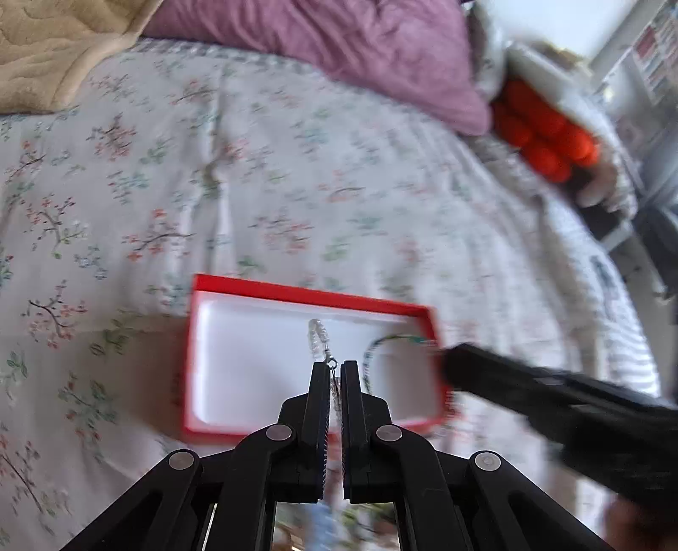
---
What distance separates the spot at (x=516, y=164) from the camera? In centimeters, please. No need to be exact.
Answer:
Approx. 66 centimetres.
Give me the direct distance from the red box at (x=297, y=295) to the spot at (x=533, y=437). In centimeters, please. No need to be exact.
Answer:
Approx. 33 centimetres.
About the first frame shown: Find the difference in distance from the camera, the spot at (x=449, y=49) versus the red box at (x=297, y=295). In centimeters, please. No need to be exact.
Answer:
Approx. 35 centimetres.
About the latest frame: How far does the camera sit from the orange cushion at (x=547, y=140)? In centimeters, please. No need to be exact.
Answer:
Approx. 68 centimetres.
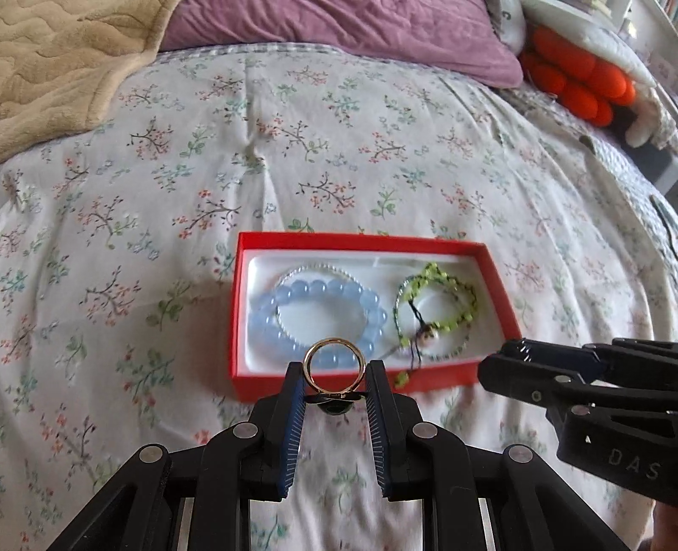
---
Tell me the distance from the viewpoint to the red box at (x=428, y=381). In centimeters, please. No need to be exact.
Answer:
Approx. 18 centimetres.
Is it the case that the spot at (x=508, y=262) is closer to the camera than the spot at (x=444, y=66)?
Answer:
Yes.
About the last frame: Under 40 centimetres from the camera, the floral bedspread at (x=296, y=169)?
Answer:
Yes.
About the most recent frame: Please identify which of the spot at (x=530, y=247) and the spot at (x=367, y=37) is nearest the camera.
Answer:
The spot at (x=530, y=247).
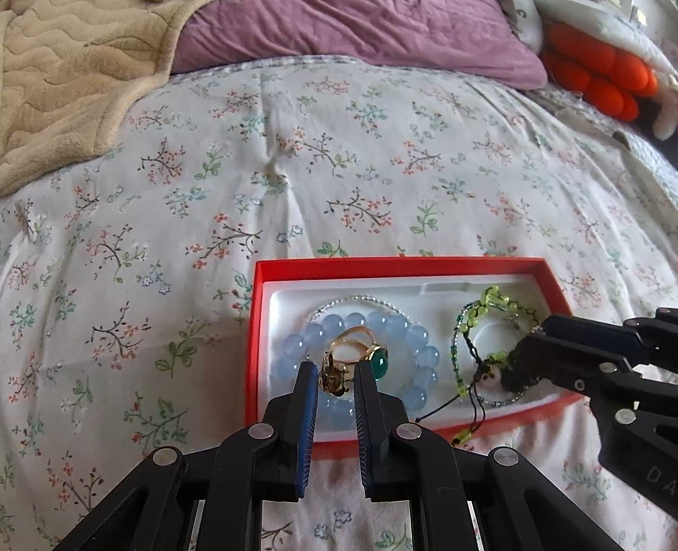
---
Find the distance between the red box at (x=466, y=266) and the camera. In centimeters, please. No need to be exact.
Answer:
Approx. 17 centimetres.
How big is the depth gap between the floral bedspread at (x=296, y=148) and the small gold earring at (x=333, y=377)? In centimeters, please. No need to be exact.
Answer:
Approx. 15 centimetres.
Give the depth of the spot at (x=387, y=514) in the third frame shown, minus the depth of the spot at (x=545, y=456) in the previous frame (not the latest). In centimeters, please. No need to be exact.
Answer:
-5 centimetres.
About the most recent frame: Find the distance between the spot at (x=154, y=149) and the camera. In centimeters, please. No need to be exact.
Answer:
Approx. 27 centimetres.
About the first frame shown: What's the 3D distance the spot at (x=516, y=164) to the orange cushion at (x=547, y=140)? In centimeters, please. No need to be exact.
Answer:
Approx. 19 centimetres.
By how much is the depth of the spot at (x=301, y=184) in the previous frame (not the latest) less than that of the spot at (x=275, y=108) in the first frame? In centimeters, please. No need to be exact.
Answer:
4 centimetres.
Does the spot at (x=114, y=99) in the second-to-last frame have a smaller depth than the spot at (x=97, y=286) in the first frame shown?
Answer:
No.
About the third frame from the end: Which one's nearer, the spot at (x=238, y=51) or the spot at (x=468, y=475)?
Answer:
The spot at (x=468, y=475).
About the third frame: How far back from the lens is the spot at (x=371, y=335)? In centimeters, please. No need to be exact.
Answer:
Approx. 15 centimetres.
